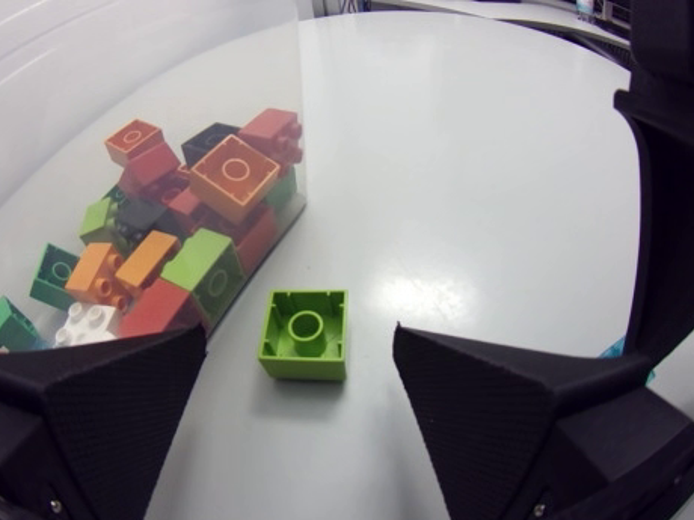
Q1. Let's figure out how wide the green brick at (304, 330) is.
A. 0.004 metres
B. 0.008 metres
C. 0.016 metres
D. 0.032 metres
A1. D. 0.032 metres

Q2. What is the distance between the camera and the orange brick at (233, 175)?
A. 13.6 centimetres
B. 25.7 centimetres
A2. A. 13.6 centimetres

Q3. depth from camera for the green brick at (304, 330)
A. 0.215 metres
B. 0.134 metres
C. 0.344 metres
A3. B. 0.134 metres

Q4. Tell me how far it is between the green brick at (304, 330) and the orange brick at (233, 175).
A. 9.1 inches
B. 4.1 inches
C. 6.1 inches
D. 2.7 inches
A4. D. 2.7 inches

